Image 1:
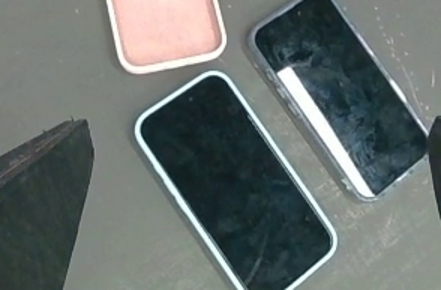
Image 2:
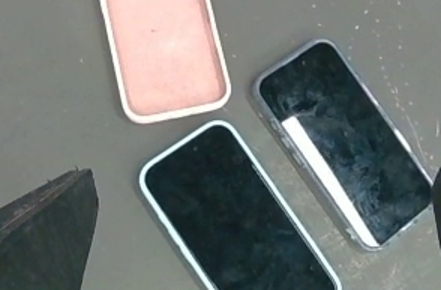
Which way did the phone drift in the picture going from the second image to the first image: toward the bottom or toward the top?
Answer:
toward the top
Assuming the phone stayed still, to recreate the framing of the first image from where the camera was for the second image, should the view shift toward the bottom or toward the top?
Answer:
toward the bottom
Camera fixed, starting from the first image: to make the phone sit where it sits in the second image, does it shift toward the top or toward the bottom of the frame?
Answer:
toward the bottom
